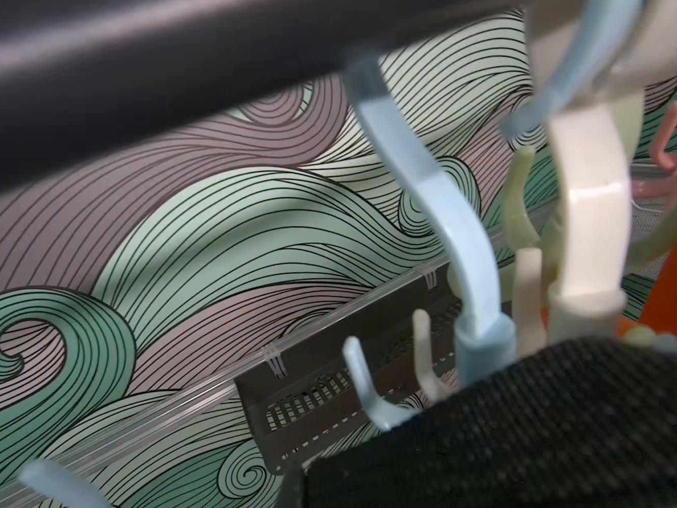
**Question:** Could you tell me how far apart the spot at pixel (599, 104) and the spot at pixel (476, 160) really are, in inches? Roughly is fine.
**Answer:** Approximately 22 inches.

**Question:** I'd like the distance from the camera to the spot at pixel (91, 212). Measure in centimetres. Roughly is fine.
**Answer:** Approximately 37 centimetres.

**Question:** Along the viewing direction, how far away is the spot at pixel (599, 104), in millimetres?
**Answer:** Approximately 82 millimetres.

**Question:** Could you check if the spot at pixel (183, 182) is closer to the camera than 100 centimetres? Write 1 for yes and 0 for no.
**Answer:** 1

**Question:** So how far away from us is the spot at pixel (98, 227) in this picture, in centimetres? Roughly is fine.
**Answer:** Approximately 38 centimetres.

